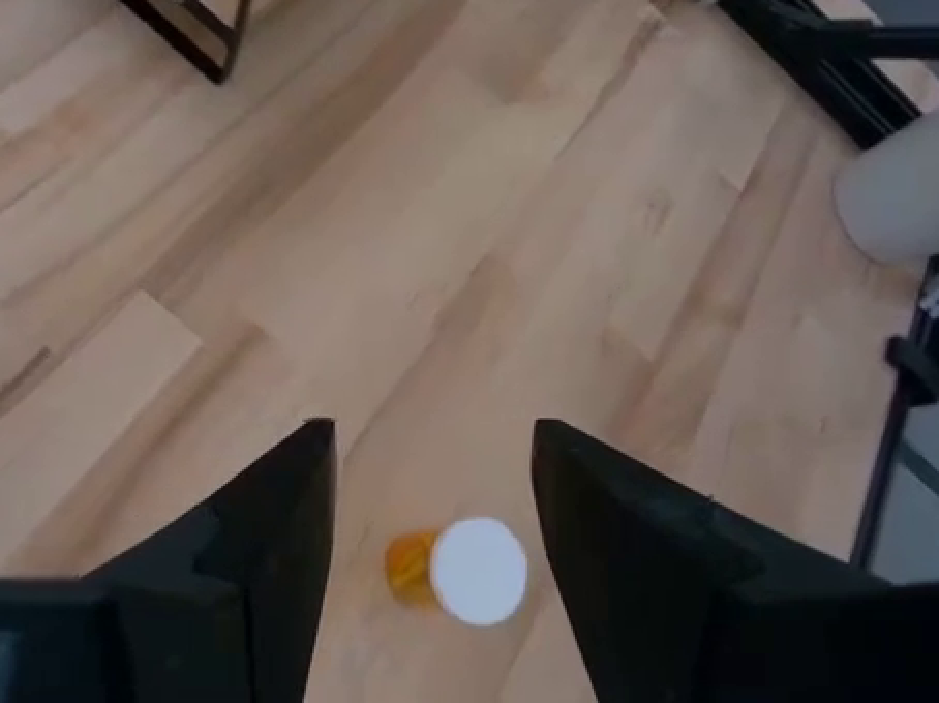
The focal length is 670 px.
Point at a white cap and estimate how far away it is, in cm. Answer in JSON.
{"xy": [480, 561], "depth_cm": 29.3}
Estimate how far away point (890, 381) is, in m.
0.536
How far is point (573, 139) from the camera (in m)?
0.479
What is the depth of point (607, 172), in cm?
48.2
